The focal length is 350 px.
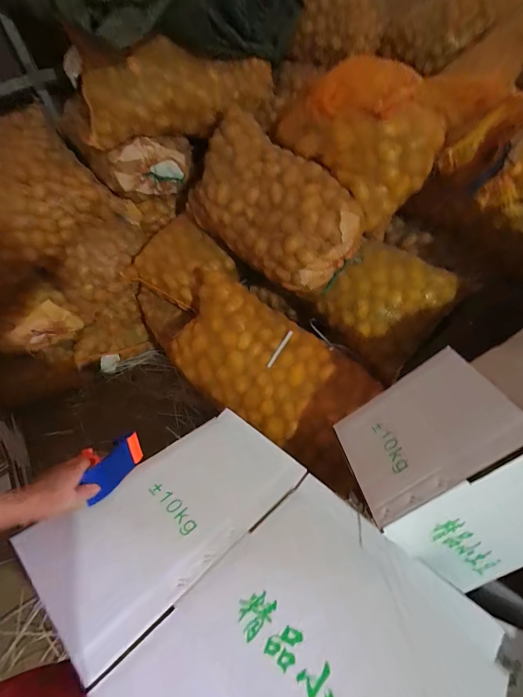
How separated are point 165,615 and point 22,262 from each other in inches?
48.51

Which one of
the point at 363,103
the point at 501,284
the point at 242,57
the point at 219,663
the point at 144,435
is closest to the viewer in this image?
the point at 219,663

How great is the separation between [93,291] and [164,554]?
1.068 meters

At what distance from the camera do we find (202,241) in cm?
126.9

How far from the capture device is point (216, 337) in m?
0.992

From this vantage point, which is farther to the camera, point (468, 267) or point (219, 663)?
point (468, 267)

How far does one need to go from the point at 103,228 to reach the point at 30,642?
1.369m

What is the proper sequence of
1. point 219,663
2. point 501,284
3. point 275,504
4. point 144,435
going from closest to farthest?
point 219,663
point 275,504
point 501,284
point 144,435

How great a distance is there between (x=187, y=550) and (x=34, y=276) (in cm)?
115.7

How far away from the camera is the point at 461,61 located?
1192 millimetres

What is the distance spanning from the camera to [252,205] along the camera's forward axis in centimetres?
97.2

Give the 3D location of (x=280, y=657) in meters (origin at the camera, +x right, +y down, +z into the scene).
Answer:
(0.026, 0.408, 0.457)

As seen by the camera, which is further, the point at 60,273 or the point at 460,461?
the point at 60,273

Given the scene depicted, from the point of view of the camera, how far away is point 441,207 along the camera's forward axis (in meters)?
1.010

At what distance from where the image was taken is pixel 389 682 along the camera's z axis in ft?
1.489

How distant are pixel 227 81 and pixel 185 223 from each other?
1.553 feet

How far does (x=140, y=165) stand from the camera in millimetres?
1208

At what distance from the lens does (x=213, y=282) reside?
103.7 cm

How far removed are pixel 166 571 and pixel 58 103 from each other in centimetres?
163.0

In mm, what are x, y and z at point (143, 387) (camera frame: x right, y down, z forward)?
(-539, 178, 1587)

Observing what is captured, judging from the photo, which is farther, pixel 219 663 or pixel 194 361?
pixel 194 361

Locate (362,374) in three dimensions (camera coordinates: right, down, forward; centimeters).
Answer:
(26.3, 6.9, 89.8)

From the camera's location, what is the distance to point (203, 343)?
1010 millimetres
